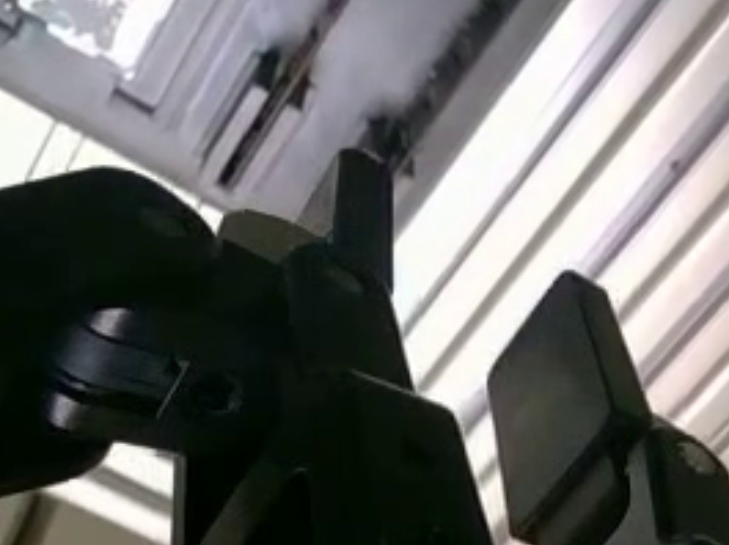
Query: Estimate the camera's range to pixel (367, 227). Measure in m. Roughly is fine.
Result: 0.13
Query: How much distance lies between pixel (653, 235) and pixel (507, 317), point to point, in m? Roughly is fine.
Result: 0.05
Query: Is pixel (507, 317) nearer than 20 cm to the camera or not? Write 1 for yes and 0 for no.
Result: 0
